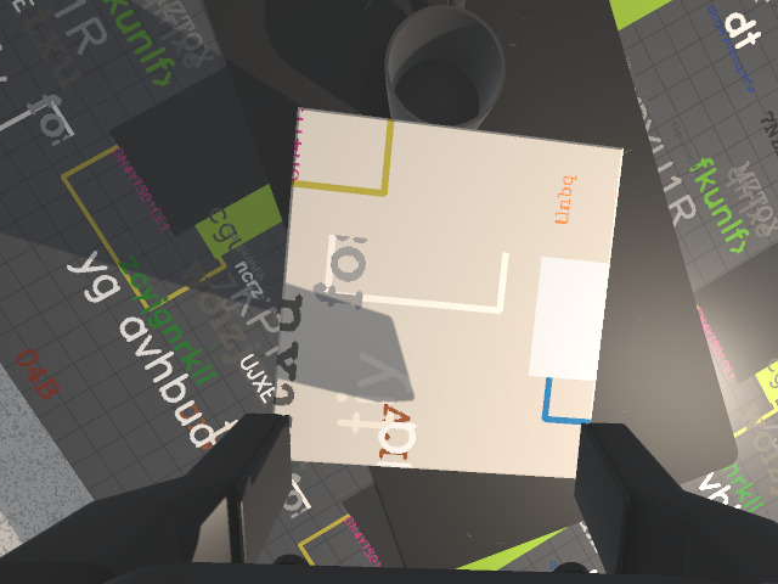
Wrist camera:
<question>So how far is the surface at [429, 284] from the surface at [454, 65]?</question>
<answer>27 cm</answer>
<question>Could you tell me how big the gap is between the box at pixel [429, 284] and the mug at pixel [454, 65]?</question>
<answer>4 cm</answer>
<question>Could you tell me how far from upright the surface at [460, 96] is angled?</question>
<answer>90 deg</answer>
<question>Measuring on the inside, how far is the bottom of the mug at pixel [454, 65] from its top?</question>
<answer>7 cm</answer>
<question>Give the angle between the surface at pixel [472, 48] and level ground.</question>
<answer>89 deg</answer>
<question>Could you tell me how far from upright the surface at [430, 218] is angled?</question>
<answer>90 deg</answer>
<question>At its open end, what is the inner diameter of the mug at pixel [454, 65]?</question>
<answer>7 cm</answer>
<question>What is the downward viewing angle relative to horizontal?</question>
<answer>86 deg</answer>
